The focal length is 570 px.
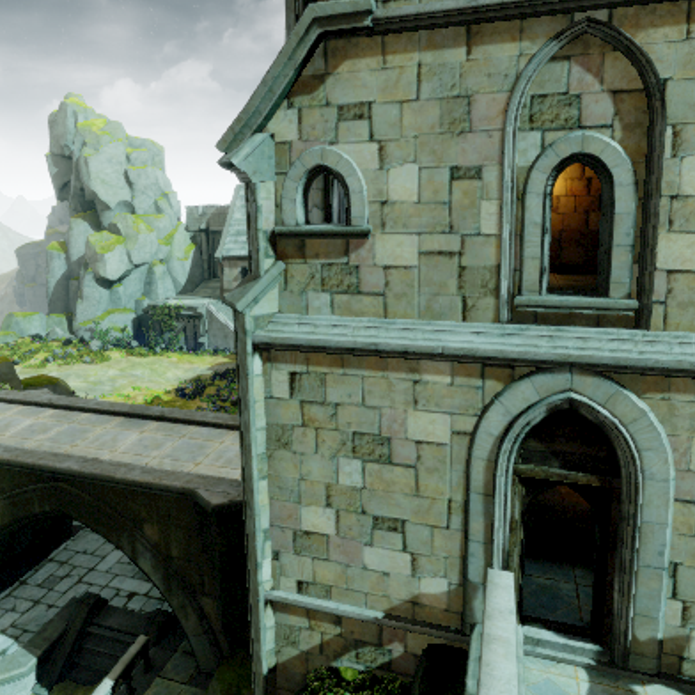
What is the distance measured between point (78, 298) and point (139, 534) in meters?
38.7

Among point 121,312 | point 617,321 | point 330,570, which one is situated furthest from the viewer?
point 121,312

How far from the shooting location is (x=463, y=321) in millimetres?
8251

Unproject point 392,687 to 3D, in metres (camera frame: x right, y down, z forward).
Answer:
(0.69, 5.40, 9.81)

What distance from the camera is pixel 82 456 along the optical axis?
14.5 meters

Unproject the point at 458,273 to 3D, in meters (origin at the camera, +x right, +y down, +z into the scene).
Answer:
(1.55, -1.08, 8.09)

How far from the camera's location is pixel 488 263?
7944 mm

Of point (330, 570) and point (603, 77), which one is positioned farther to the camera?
point (330, 570)

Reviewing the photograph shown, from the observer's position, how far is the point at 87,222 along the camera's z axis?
49864 millimetres

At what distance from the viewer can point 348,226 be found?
27.1ft

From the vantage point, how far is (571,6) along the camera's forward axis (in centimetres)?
678

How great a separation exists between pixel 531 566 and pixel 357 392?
4812mm

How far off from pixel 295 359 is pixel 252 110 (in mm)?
3780

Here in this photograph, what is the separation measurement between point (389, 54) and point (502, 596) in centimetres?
742

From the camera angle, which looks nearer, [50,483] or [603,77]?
[603,77]

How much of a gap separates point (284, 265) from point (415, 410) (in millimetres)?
2968

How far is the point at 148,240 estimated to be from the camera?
48.1 metres

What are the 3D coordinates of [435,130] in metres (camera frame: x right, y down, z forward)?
(1.20, -3.02, 7.64)

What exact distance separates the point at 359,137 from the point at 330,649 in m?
8.40

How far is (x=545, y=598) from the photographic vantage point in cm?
991

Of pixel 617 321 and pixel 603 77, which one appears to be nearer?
pixel 603 77

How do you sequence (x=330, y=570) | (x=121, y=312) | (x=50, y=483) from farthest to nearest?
(x=121, y=312) > (x=50, y=483) > (x=330, y=570)

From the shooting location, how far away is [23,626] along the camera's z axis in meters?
15.9
